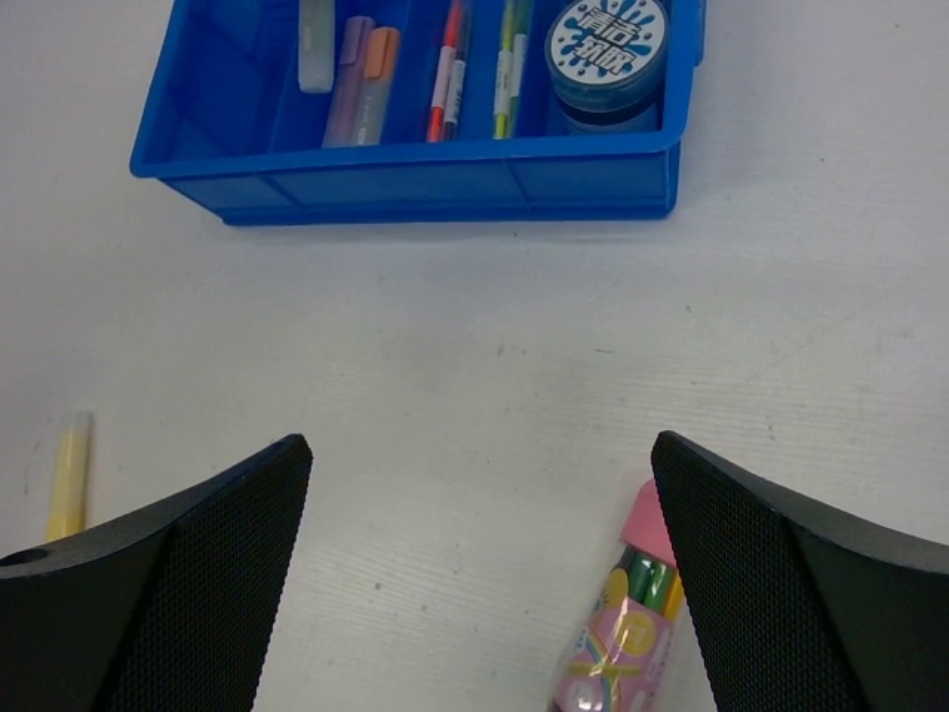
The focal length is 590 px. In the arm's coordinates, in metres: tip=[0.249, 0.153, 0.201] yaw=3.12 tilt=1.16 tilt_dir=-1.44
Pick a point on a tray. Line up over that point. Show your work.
Tray: at (445, 187)
Going straight down, the gripper lands at: (598, 480)
Offset right in the image ~ -0.075 m
Offset up in the image ~ 0.170 m
Image right, in the arm's axes = (cos(yaw), sin(yaw)) = (cos(3.12), sin(3.12)) = (-1.000, 0.022)
Image up, in the arm's axes = (-sin(yaw), cos(yaw)) = (-0.022, -1.000)
Move = offset right * image right + offset up * image up = -0.075 * (-1.000, 0.022) + 0.170 * (-0.022, -1.000) = (0.071, -0.172) m
Target = tip + move = (0.249, 0.153) + (0.071, -0.172) = (0.320, -0.019) m
Distance to move = sqrt(0.071**2 + (-0.172)**2) = 0.186 m
Already lined up (within 0.02 m)? 0.186 >= 0.02, so no
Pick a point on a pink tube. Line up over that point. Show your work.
Pink tube: at (623, 637)
Going straight down, the gripper lands at: (598, 480)
Offset right in the image ~ 0.015 m
Offset up in the image ~ -0.073 m
Image right, in the arm's axes = (cos(yaw), sin(yaw)) = (cos(3.12), sin(3.12)) = (-1.000, 0.022)
Image up, in the arm's axes = (-sin(yaw), cos(yaw)) = (-0.022, -1.000)
Move = offset right * image right + offset up * image up = 0.015 * (-1.000, 0.022) + (-0.073) * (-0.022, -1.000) = (-0.013, 0.073) m
Target = tip + move = (0.249, 0.153) + (-0.013, 0.073) = (0.236, 0.226) m
Distance to move = sqrt((-0.013)**2 + 0.073**2) = 0.074 m
Already lined up (within 0.02 m)? 0.074 >= 0.02, so no
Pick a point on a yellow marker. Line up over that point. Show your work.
Yellow marker: at (65, 475)
Going straight down, the gripper lands at: (598, 480)
Offset right in the image ~ -0.387 m
Offset up in the image ~ 0.010 m
Image right, in the arm's axes = (cos(yaw), sin(yaw)) = (cos(3.12), sin(3.12)) = (-1.000, 0.022)
Image up, in the arm's axes = (-sin(yaw), cos(yaw)) = (-0.022, -1.000)
Move = offset right * image right + offset up * image up = -0.387 * (-1.000, 0.022) + 0.010 * (-0.022, -1.000) = (0.387, -0.019) m
Target = tip + move = (0.249, 0.153) + (0.387, -0.019) = (0.636, 0.134) m
Distance to move = sqrt(0.387**2 + (-0.019)**2) = 0.387 m
Already lined up (within 0.02 m)? 0.387 >= 0.02, so no
